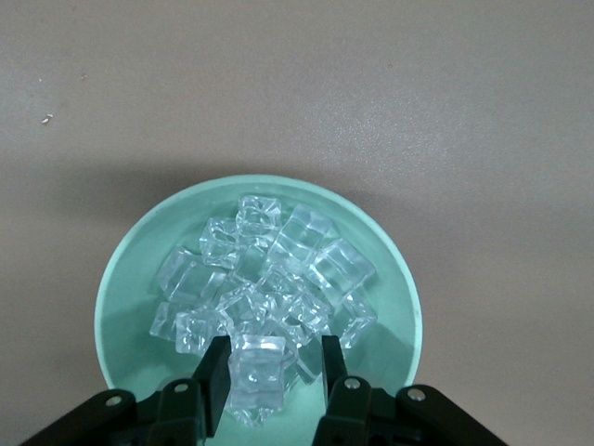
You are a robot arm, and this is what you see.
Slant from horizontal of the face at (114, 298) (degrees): 69
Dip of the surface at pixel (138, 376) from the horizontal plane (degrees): 64
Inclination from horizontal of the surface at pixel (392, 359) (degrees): 66
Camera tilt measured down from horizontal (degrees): 81
